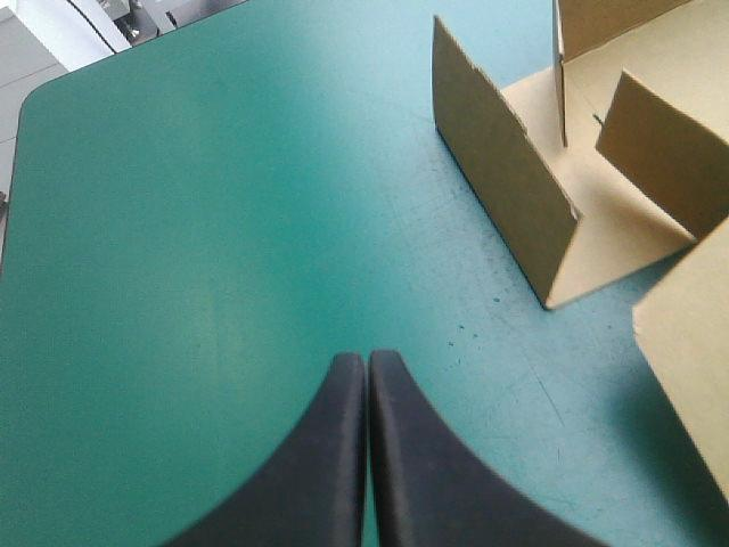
How far is the spot at pixel (517, 384) located from the spot at pixel (319, 421) (centimetres)? Answer: About 27.7cm.
Verify: the spot at pixel (513, 497) has smaller depth from the camera than the spot at pixel (319, 421). Answer: Yes.
Please estimate how far the spot at pixel (497, 279) lies from the spot at pixel (214, 476). (Unit: centimetres) Answer: About 22.3cm.
Estimate depth: the spot at pixel (517, 384). (Unit: centimetres) Answer: About 33.9cm.
